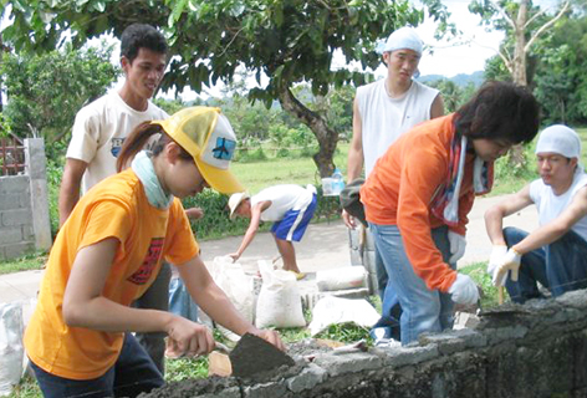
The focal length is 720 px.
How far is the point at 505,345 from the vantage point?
8.82 ft

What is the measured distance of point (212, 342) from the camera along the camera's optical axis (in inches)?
80.5

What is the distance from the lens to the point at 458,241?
324 cm

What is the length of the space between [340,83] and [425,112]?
4.34 m

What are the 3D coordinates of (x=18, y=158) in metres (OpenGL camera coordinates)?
(-3.45, 0.51, -9.03)

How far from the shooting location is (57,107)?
1853 cm

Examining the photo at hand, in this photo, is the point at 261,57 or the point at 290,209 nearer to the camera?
the point at 290,209

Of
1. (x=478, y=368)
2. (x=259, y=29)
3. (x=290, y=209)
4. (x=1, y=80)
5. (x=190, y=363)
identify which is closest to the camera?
(x=478, y=368)

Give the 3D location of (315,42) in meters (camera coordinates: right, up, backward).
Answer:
(0.23, 1.65, -7.59)

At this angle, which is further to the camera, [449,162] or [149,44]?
[149,44]

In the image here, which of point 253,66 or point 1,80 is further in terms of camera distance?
point 1,80

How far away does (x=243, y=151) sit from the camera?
26.4 meters

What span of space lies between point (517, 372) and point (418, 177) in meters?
0.83

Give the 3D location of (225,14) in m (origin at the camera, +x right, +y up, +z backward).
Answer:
(-0.69, 1.88, -7.30)

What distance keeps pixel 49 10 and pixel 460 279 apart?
5481 millimetres

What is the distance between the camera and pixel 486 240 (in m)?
8.66

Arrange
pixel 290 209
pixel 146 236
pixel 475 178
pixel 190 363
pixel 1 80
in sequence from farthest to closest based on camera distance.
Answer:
1. pixel 1 80
2. pixel 290 209
3. pixel 190 363
4. pixel 475 178
5. pixel 146 236

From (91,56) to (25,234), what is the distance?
1083 cm

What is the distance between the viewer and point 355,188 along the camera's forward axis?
13.0 ft

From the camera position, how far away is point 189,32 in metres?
7.36

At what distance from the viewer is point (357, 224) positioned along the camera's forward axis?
5483 millimetres

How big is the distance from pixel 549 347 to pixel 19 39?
596cm

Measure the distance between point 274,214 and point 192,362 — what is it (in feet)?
7.72
